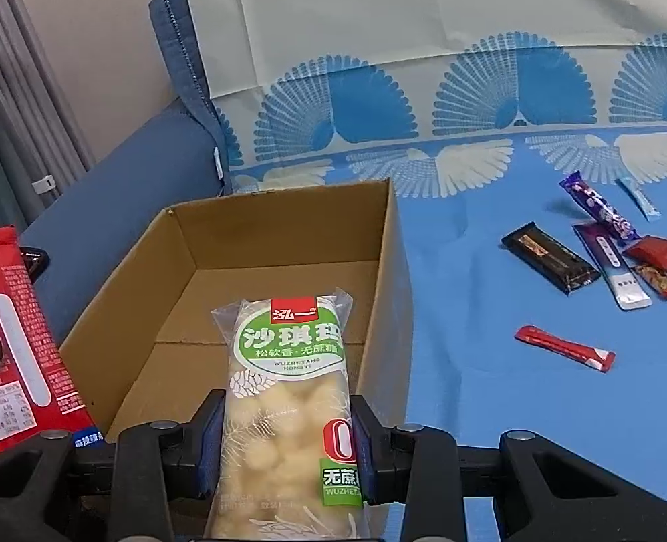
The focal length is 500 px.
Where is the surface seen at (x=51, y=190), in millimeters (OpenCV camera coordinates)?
(-584, -173, 917)

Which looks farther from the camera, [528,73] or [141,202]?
[528,73]

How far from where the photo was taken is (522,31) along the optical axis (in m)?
0.681

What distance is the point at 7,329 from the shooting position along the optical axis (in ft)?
0.672

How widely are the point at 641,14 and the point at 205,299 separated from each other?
79.2 centimetres

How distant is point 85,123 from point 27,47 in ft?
0.848

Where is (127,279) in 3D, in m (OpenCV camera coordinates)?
(-0.224, 0.008, 0.514)

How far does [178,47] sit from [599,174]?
72.4cm

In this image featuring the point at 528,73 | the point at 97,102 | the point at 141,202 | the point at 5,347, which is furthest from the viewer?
the point at 97,102

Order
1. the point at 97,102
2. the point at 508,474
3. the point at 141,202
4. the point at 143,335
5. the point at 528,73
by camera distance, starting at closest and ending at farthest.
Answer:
the point at 508,474, the point at 143,335, the point at 141,202, the point at 528,73, the point at 97,102

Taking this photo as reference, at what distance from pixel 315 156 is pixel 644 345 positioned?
59.8cm

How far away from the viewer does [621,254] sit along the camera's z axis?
532 mm

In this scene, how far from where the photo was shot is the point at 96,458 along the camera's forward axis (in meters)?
0.083

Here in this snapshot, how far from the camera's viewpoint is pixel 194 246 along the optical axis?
2.061 feet

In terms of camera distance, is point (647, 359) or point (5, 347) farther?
point (647, 359)

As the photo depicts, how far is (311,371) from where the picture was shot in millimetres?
136

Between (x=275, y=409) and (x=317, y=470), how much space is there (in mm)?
22

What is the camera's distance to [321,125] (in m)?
0.811

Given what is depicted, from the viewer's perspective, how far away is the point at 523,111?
0.740 meters

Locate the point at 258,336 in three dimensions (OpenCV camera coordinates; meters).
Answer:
(-0.023, 0.020, 0.150)

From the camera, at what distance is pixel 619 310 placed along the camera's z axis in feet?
1.532

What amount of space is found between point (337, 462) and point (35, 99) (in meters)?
1.191

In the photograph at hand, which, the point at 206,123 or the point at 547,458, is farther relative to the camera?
the point at 206,123
